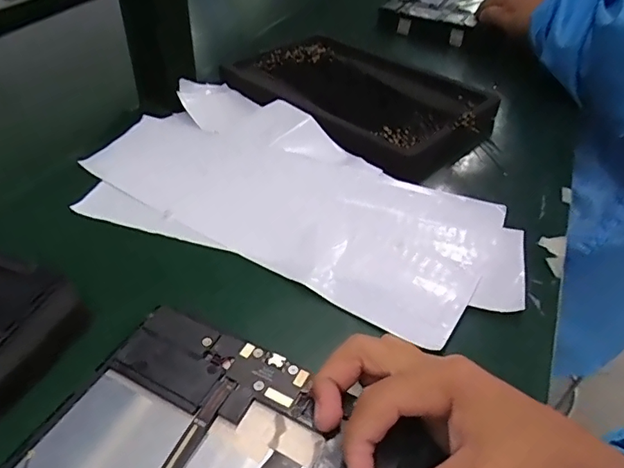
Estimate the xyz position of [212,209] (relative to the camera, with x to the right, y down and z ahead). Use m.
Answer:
(-0.078, -0.019, 0.387)

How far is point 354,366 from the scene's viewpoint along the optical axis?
0.733 feet

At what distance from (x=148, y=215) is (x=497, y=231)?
0.247 m

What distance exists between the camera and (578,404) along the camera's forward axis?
1088 mm

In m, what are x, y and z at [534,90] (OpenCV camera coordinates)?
(0.245, -0.158, 0.543)

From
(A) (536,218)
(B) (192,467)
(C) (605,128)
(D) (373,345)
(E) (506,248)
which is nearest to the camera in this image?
(B) (192,467)

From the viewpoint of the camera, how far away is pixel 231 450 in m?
0.212

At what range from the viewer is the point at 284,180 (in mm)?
389

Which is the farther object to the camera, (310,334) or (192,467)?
(310,334)

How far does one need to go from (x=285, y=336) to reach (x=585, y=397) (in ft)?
3.410

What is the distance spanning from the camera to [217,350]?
24.7cm

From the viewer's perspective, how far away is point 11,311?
25.9 cm

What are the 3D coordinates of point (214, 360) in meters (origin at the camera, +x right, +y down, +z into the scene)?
(-0.048, 0.062, 0.242)

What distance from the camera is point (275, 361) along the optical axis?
24.2 centimetres

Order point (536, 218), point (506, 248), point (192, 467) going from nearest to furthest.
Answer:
point (192, 467) < point (506, 248) < point (536, 218)

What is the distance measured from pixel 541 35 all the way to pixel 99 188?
0.449 meters

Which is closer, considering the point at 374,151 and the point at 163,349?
the point at 163,349

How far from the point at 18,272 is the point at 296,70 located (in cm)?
34.2

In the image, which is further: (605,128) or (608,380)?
(608,380)

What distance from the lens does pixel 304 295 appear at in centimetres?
30.6

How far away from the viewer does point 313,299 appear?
0.997ft

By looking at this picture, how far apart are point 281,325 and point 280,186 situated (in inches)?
5.17

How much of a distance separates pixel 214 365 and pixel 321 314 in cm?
8.0
